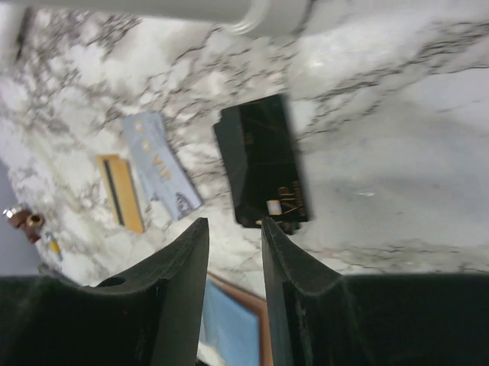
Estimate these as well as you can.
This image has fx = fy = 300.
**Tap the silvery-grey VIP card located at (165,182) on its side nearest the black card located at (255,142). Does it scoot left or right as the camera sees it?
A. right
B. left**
B.

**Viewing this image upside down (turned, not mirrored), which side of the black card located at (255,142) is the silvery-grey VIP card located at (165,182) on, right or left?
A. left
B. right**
B.

